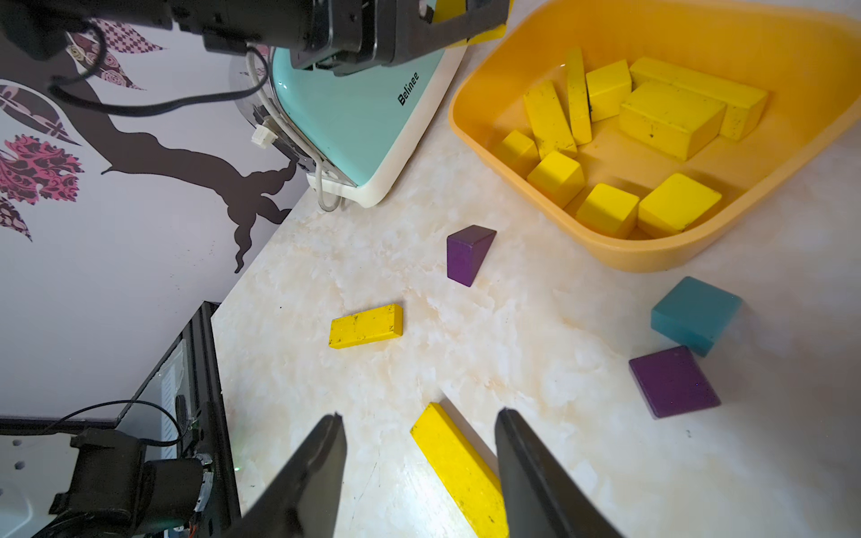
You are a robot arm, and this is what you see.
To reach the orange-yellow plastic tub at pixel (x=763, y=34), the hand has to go right.
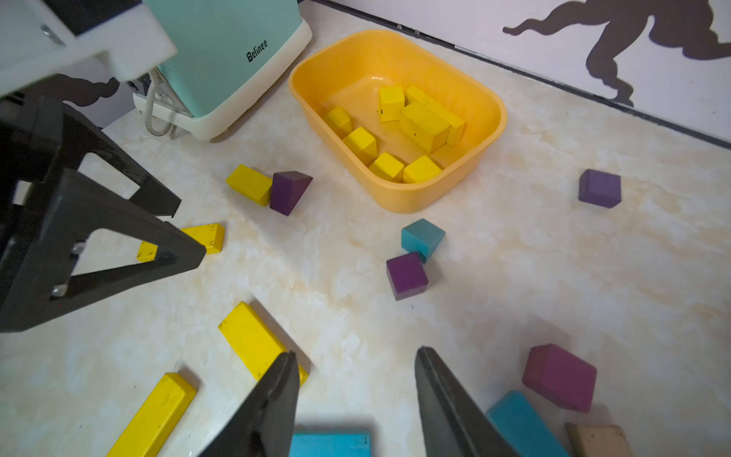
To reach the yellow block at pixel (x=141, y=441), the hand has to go left.
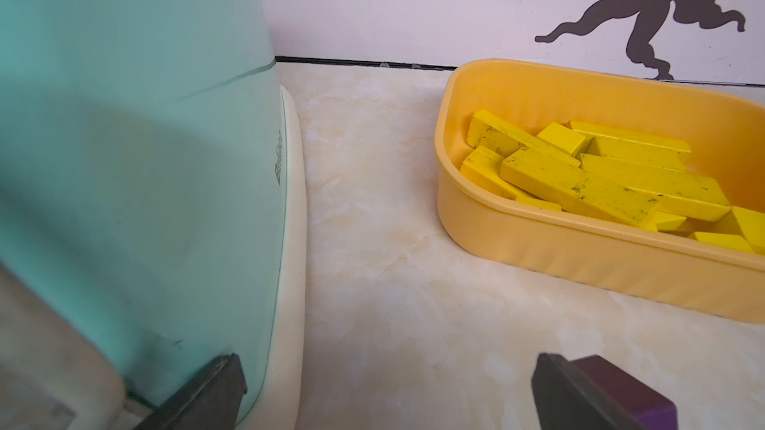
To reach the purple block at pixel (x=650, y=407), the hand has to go right.
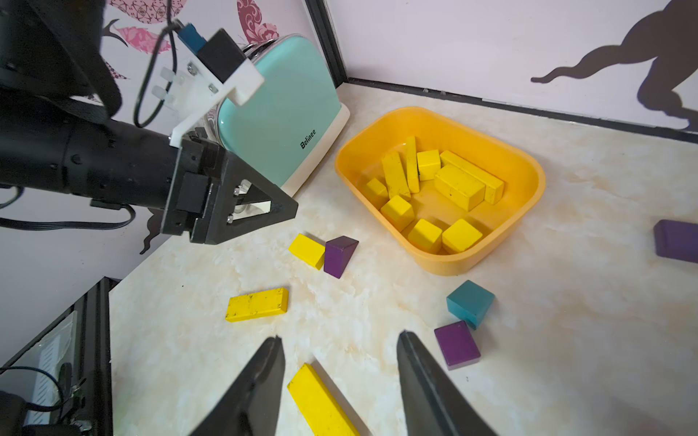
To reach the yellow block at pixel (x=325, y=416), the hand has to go left.
